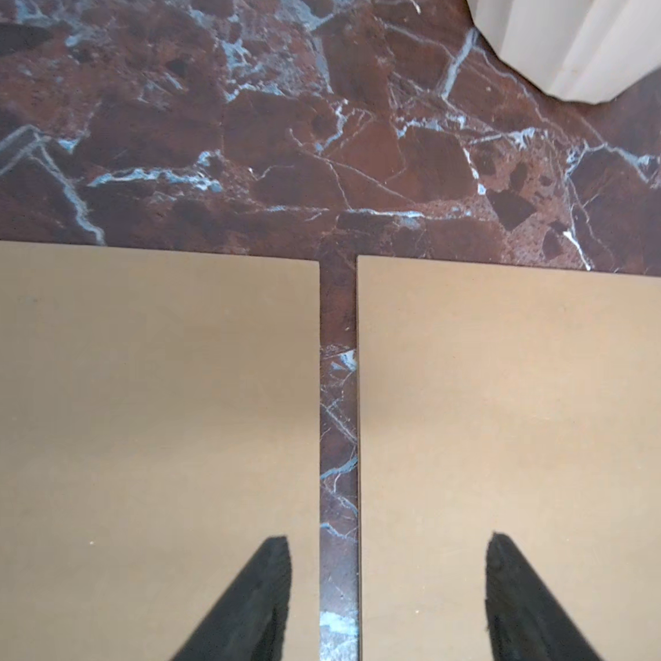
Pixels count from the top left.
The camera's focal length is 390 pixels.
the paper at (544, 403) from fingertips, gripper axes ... Right by 88mm / down by 41mm / forward by 115mm
